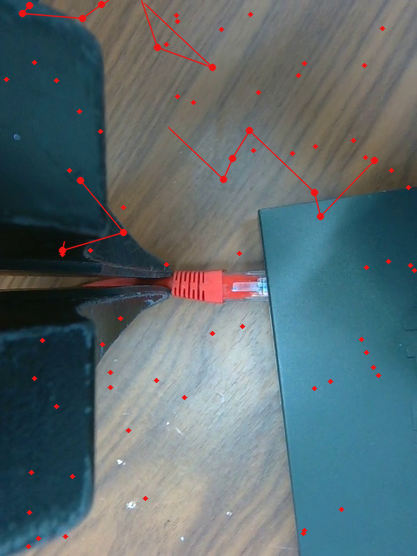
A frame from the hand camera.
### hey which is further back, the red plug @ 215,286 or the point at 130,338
The point at 130,338

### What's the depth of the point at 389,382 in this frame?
11.7cm

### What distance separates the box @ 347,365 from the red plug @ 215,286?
5.6cm

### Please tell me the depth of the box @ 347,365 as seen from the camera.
11.9cm

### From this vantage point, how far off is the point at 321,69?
13.7cm

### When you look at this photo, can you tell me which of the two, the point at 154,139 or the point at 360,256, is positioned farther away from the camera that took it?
The point at 154,139

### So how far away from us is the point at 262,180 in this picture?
14.3cm

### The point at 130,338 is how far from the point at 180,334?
2.3cm

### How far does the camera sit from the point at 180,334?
15.4cm

